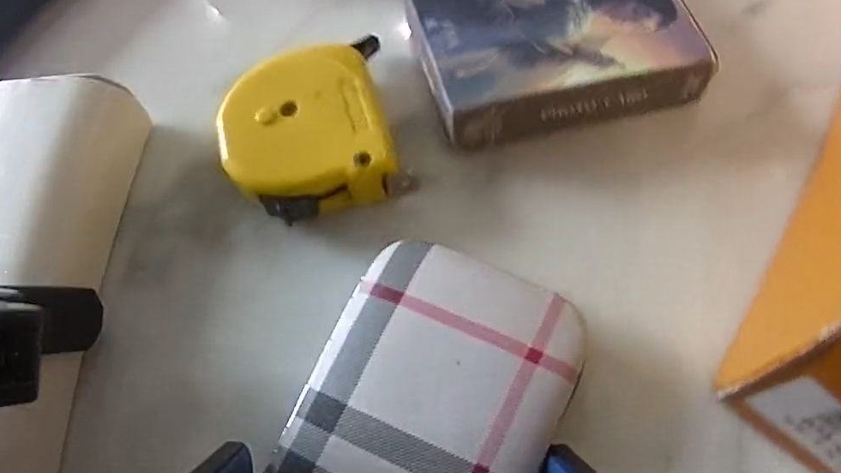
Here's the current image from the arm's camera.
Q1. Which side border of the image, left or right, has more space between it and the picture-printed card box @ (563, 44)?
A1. left

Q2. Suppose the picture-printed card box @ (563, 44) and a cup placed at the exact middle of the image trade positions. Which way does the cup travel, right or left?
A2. right

